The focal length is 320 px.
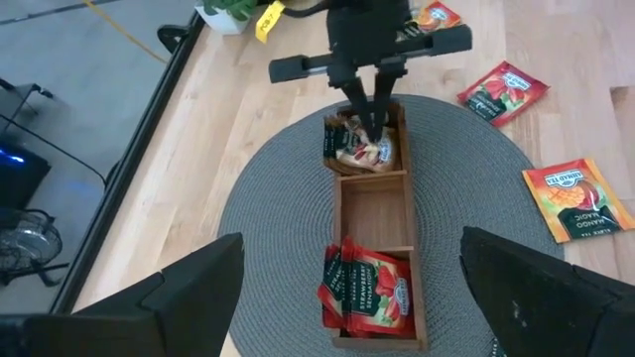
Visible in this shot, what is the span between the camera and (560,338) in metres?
0.066

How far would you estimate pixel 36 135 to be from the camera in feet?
7.393

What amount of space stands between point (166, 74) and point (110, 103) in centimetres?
195.8

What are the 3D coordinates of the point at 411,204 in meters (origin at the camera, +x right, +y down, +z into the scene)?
(0.087, 0.022, 0.309)

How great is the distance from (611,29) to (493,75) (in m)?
0.141

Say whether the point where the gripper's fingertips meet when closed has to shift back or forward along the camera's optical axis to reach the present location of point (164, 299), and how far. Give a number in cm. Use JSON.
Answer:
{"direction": "back", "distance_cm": 4.8}

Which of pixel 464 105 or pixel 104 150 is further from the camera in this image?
pixel 104 150

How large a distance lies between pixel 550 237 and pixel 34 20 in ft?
15.154

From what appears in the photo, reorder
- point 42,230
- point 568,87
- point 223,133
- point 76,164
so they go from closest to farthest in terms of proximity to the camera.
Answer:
1. point 568,87
2. point 223,133
3. point 42,230
4. point 76,164

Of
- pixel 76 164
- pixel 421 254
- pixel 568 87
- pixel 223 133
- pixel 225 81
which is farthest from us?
pixel 76 164

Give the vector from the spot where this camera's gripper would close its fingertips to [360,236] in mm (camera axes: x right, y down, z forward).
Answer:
(33, 39, 232)

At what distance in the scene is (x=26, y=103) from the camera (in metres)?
2.518

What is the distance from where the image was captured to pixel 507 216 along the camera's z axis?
1.043 feet

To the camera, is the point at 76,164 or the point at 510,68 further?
the point at 76,164

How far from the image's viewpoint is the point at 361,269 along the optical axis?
270 mm

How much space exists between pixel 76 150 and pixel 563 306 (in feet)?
8.395

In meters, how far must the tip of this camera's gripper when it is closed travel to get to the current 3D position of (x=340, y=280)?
0.168

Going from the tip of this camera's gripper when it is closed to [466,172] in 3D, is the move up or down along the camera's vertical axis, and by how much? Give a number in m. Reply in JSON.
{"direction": "up", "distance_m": 0.030}

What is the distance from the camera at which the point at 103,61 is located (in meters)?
2.440

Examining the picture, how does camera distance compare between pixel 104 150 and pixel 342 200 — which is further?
pixel 104 150

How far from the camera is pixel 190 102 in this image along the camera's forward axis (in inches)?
21.73

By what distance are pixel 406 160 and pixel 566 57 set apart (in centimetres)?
24.3

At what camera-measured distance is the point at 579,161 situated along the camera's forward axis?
1.046ft

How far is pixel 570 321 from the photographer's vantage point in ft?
0.208

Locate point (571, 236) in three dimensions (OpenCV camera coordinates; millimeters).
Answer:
(228, 50, 290)

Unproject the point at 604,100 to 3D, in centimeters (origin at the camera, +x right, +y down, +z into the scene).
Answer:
(30.4, -8.7, 34.0)

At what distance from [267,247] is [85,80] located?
2763 millimetres
